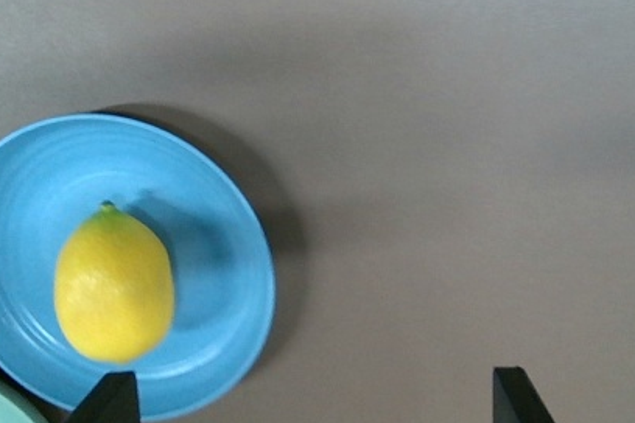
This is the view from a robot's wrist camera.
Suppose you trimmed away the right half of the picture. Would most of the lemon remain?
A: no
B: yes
B
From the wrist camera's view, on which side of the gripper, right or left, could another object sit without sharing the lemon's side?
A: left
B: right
B
